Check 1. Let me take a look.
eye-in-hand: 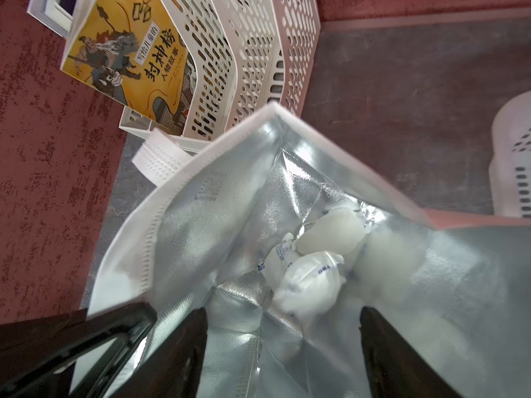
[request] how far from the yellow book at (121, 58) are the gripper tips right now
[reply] 14.3 inches
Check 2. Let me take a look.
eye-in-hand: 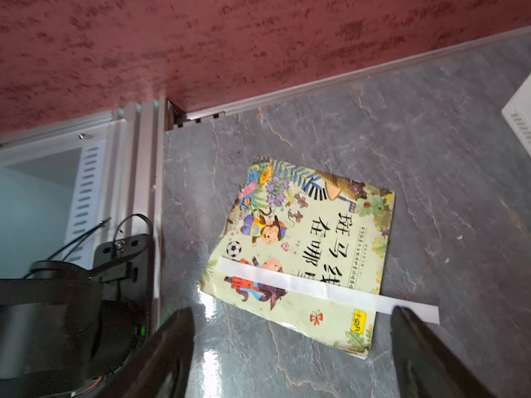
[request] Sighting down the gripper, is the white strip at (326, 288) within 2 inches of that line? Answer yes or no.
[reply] no
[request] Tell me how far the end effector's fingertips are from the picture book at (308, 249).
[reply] 8.9 inches
